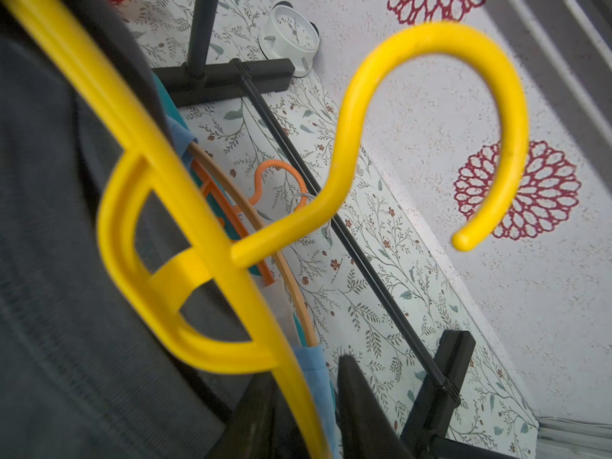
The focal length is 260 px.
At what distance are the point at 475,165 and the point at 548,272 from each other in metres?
0.22

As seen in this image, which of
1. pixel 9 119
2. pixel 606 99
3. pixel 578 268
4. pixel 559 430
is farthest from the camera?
pixel 559 430

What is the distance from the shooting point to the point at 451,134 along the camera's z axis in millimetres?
464

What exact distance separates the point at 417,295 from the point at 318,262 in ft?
0.72

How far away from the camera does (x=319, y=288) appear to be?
371mm

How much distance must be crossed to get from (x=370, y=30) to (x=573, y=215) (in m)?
0.46

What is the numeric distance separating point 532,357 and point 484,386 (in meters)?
0.15

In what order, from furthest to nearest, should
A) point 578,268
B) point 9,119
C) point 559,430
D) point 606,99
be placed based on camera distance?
point 559,430 > point 578,268 > point 606,99 > point 9,119

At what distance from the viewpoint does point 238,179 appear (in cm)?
36.8

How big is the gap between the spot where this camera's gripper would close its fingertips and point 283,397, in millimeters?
16

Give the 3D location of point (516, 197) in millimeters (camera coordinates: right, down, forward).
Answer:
(364, -52, 437)

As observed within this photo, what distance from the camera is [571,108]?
0.35 m

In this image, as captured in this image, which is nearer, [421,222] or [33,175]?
[33,175]

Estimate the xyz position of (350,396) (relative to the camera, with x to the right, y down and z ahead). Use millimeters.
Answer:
(13, 45, 75)

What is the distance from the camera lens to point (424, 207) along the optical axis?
1.818 ft

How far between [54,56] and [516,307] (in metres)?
0.68

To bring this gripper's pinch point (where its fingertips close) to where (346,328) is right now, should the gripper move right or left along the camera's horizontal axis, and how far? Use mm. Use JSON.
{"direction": "right", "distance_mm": 57}

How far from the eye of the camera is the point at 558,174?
38.9cm

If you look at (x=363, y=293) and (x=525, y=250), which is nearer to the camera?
(x=363, y=293)

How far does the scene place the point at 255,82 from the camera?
1.371 ft

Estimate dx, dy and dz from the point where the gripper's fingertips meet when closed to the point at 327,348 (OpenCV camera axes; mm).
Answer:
(27, 99, 250)

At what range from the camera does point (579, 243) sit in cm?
40.7

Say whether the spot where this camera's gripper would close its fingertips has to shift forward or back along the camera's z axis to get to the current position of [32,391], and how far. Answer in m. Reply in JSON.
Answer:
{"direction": "back", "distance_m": 0.022}

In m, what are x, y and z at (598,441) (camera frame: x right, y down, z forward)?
(0.543, 0.366, 0.476)

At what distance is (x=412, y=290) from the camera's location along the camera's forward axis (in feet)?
1.55

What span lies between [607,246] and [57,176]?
0.62m

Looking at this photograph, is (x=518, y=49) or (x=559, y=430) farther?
(x=559, y=430)
